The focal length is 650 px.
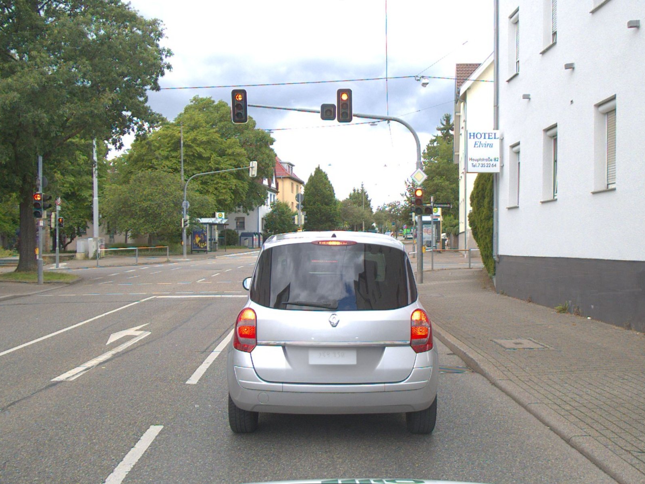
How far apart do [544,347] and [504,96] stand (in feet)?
30.0

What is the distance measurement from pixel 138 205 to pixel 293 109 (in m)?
30.6

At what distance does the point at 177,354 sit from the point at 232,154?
57098mm

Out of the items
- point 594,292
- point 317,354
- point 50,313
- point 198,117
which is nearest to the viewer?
point 317,354

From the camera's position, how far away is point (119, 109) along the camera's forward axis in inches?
1049

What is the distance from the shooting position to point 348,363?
187 inches

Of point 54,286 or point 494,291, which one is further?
point 54,286

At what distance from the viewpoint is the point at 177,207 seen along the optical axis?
50037 mm

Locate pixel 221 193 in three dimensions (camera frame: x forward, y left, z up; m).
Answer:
(62.16, 9.59, 4.39)

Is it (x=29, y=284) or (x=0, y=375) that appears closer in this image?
(x=0, y=375)

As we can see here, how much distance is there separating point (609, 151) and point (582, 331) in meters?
3.16

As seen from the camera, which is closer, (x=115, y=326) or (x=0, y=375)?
(x=0, y=375)

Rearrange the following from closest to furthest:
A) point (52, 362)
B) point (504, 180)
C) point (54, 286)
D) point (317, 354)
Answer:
point (317, 354) → point (52, 362) → point (504, 180) → point (54, 286)

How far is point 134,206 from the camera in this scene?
50389 mm

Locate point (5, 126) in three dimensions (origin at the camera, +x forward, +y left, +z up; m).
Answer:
(21.84, 10.52, 3.64)

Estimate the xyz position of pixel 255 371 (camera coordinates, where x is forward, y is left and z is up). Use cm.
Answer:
(469, 48, -89)

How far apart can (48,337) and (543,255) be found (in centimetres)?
949

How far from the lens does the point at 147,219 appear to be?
49423mm

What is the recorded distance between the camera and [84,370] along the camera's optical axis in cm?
758

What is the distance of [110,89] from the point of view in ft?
81.3

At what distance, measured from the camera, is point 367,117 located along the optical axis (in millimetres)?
21503

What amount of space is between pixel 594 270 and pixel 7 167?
2317cm

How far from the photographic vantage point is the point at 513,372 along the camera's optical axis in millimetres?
7192
